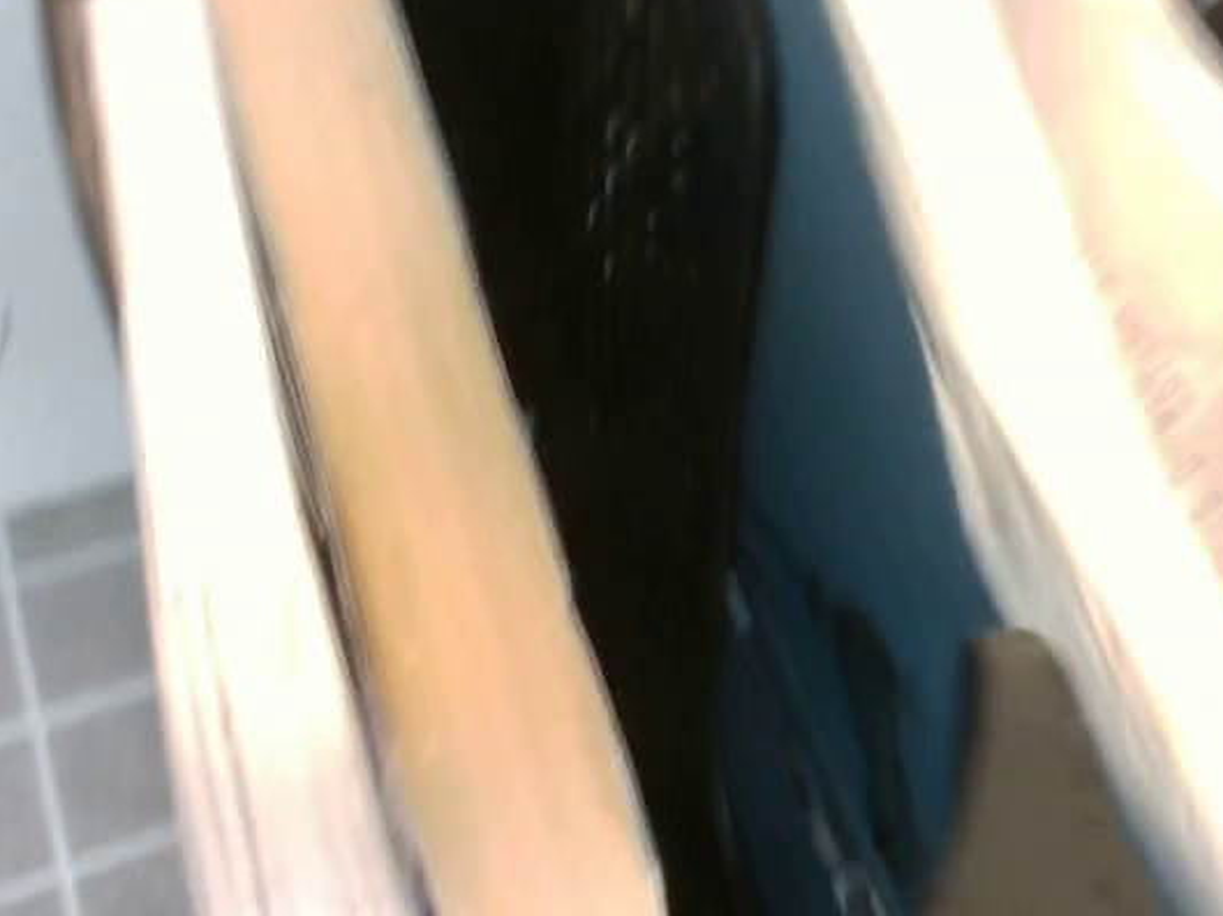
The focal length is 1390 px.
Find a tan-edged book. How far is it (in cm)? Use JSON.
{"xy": [509, 778], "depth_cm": 15.8}
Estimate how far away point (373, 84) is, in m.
0.199
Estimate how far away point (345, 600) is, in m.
0.162
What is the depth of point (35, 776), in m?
0.383
